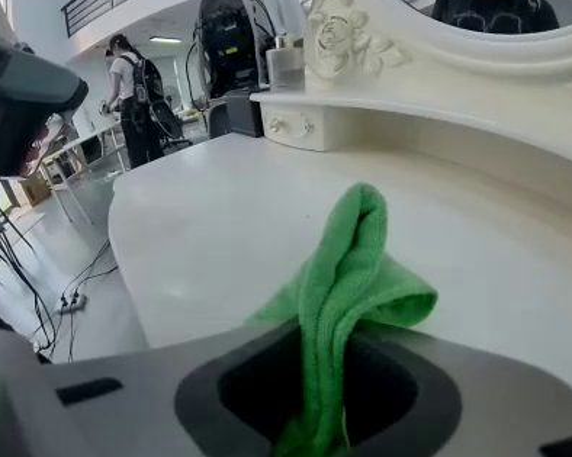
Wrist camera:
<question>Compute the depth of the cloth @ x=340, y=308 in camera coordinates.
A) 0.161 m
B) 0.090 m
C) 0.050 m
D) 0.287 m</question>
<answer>B)</answer>
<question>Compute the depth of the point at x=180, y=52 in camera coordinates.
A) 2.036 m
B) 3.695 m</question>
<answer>B)</answer>
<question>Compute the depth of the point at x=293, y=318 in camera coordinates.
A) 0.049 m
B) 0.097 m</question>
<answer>B)</answer>
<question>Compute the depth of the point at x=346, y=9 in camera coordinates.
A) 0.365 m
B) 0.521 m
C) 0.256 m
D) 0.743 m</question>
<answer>C)</answer>
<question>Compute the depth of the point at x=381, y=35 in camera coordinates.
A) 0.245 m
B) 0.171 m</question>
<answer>A)</answer>
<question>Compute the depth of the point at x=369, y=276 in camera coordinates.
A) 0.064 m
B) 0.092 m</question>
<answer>B)</answer>
